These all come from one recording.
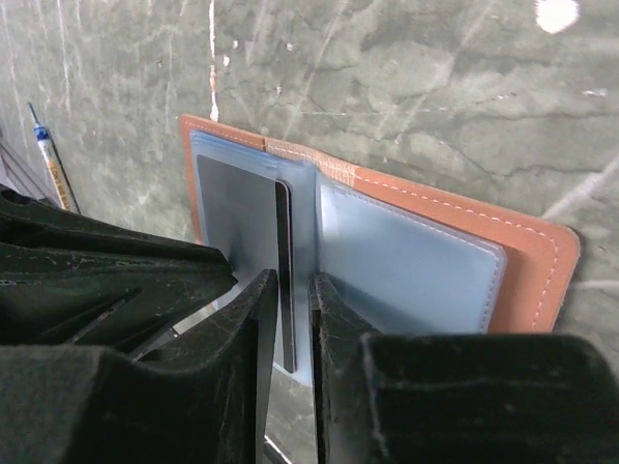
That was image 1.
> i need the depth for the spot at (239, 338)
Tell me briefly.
3.4 inches or so.
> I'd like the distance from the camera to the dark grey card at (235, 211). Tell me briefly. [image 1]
Close to 6.4 inches.
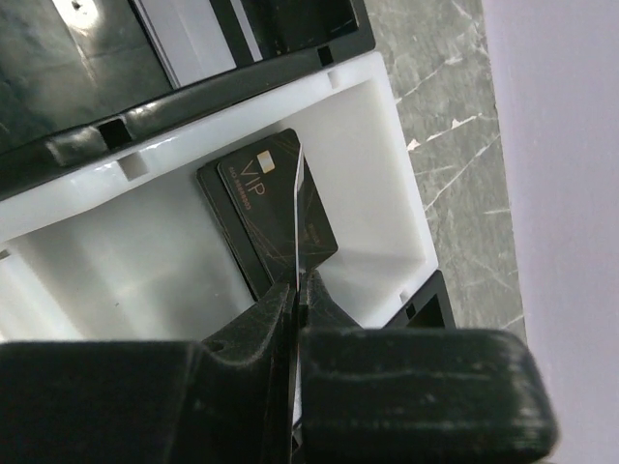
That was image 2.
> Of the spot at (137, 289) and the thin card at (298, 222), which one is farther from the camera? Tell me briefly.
I'd go with the thin card at (298, 222).
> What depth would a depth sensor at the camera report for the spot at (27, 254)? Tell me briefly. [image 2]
Looks like 6.2 inches.
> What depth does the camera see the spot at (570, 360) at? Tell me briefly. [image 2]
That's 19.7 inches.
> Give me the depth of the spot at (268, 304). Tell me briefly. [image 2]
4.1 inches, roughly.
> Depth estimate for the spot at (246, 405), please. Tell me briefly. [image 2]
Estimated at 2.1 inches.
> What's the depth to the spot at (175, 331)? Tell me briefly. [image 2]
Estimated at 7.8 inches.
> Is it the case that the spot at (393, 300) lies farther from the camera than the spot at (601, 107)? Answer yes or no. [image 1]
yes
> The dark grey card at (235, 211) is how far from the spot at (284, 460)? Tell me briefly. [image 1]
6.0 inches or so.
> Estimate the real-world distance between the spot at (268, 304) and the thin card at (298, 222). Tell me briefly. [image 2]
About 5.0 inches.
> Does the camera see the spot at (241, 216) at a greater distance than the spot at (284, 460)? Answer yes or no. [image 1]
no
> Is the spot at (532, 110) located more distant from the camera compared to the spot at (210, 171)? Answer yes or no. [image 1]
no
